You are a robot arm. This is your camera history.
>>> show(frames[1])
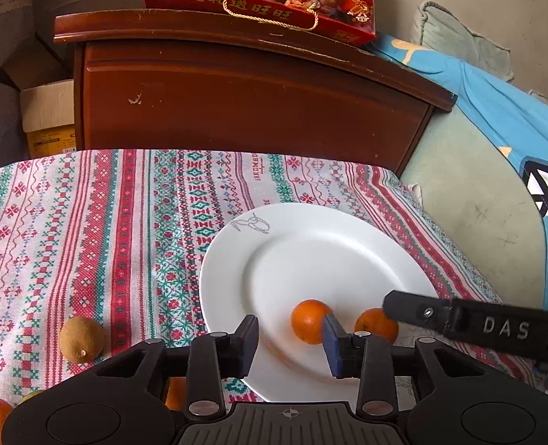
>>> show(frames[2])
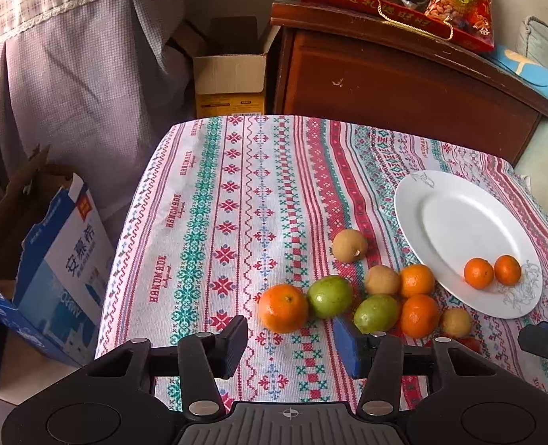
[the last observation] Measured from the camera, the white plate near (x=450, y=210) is 30.0 cm away.
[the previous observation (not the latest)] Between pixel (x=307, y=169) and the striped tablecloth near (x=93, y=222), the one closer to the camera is the striped tablecloth near (x=93, y=222).
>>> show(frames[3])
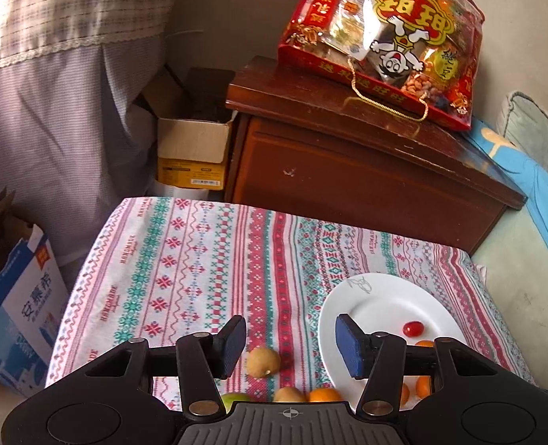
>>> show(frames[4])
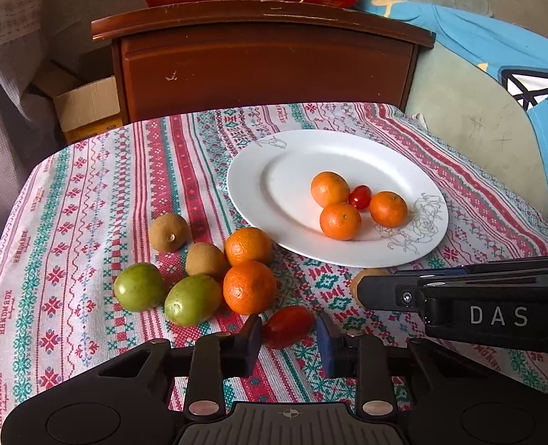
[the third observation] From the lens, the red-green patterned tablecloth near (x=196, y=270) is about 31.4 cm away.
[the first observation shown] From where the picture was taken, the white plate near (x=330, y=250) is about 26.4 cm away.
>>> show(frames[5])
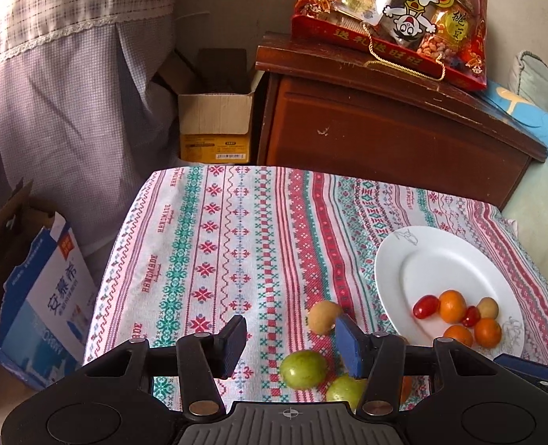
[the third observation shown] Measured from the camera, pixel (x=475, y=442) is 3.6 cm away.
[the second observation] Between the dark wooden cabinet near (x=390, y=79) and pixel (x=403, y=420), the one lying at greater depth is the dark wooden cabinet near (x=390, y=79).
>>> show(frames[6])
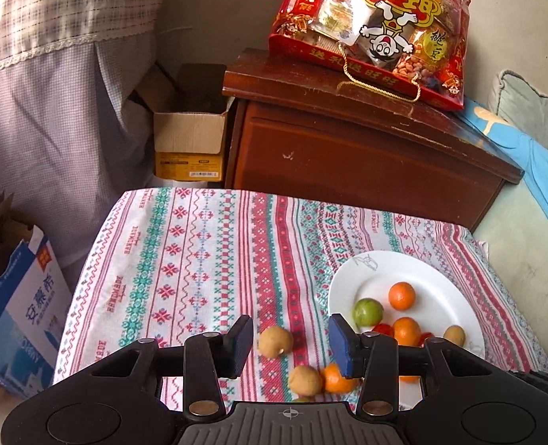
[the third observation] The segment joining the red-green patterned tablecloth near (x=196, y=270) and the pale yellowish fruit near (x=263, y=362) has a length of 13.1 cm.
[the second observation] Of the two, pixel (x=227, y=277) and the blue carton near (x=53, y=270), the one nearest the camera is pixel (x=227, y=277).
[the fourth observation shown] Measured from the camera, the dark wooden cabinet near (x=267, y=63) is 36.3 cm away.
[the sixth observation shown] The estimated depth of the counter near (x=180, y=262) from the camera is 30.1 cm.
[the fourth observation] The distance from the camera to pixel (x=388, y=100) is 45.6 cm.
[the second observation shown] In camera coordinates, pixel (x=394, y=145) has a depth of 38.3 cm.
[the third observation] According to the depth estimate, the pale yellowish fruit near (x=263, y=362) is 22.8 cm from the camera.
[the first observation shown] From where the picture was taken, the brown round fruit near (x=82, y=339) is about 13.2 cm away.
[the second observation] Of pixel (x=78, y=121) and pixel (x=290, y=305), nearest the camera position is pixel (x=290, y=305).
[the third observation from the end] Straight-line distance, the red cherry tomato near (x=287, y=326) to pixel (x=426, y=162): 30.2 cm.
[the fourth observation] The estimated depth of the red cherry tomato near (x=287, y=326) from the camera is 15.3 cm.
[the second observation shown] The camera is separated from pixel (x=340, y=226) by 26.9 cm.
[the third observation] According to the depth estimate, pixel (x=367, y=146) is 34.1 cm from the camera.
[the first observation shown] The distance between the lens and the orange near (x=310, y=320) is 17.6 cm.
